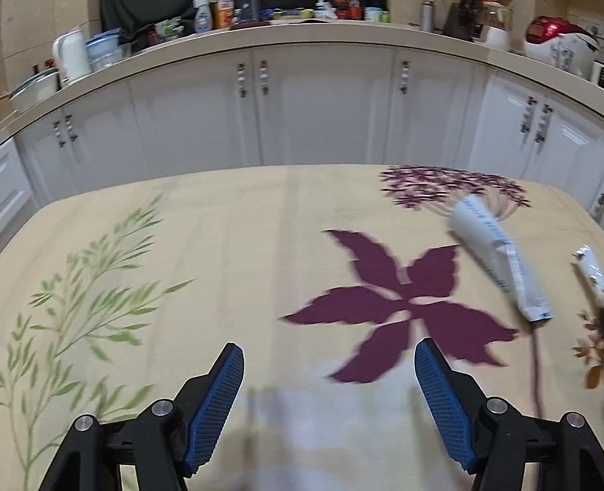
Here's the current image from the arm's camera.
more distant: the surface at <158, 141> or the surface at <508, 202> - the surface at <158, 141>
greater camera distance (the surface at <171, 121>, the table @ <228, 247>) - the surface at <171, 121>
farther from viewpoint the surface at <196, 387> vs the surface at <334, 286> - the surface at <334, 286>
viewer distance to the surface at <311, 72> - 81.6 cm
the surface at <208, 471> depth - 9.9 cm
